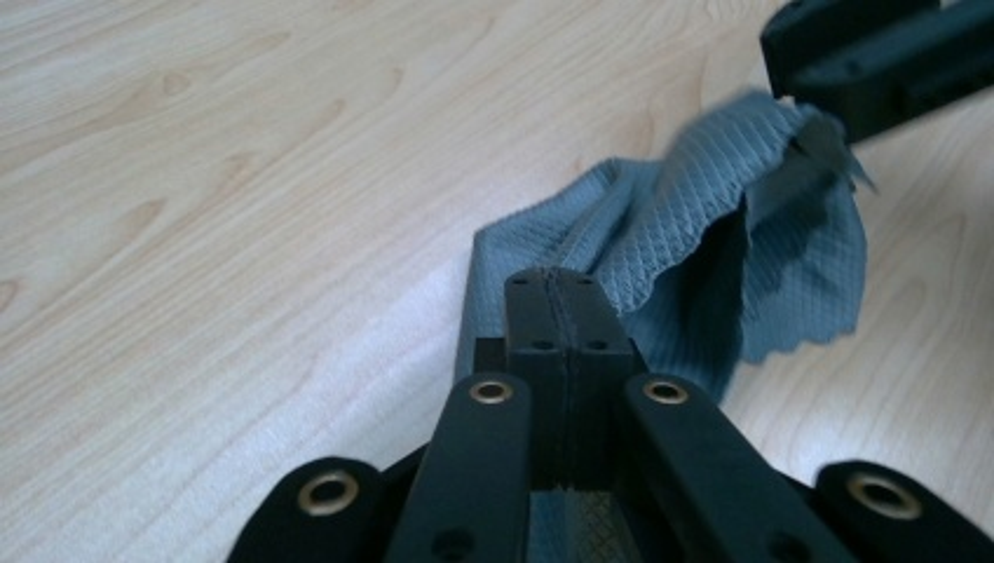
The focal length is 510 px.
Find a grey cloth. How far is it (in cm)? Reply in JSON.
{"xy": [685, 235], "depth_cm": 9.5}
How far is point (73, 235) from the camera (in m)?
0.180
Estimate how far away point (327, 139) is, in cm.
21.3
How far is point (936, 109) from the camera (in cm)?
11.7
